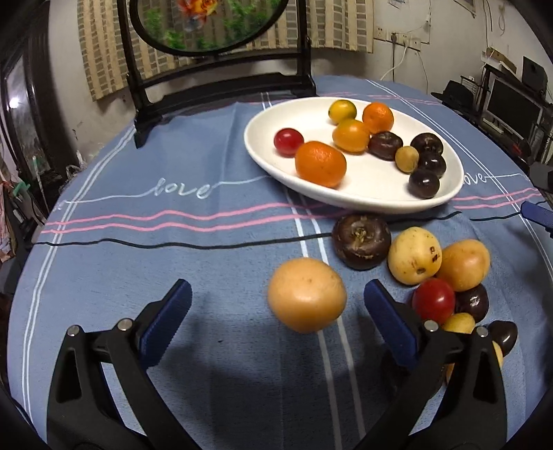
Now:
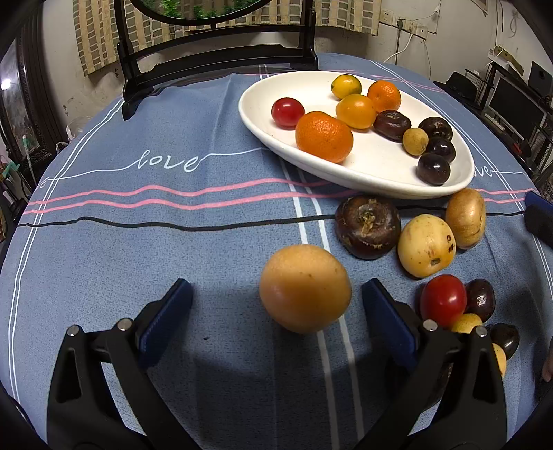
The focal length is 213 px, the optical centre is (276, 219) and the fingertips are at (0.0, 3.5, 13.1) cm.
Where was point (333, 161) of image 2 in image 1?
[328, 186]
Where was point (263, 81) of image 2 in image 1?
[266, 112]
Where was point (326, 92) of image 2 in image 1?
[324, 118]
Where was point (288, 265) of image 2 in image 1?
[291, 273]
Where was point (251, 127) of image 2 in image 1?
[255, 158]
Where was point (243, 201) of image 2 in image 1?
[251, 223]
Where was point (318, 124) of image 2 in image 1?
[314, 153]
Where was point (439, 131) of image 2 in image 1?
[429, 146]
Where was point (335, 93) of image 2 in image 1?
[332, 118]
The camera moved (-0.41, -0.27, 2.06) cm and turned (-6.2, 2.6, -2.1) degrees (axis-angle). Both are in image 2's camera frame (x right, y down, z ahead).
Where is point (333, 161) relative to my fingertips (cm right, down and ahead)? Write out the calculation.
Match in image 1: (328, 186)
Lens distortion: too large to triangulate
Depth by eye: about 14.8 cm
Right of the camera: about 4.2 cm
Down from the camera: about -4.2 cm
From the fingertips = (right, down, depth) - fingertips = (4.2, -4.2, 14.8) - (0.0, 3.5, 13.1) = (4.2, -7.7, 1.7) cm
Between the fingers? no
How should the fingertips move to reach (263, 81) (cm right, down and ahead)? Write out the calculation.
Match in image 1: (266, 112)
Lens distortion: too large to triangulate
Depth by eye: about 21.8 cm
Right of the camera: about -1.5 cm
Down from the camera: about -16.6 cm
From the fingertips = (right, down, depth) - fingertips = (-1.5, -16.6, 21.8) - (0.0, 3.5, 13.1) = (-1.5, -20.1, 8.7) cm
Between the fingers? no
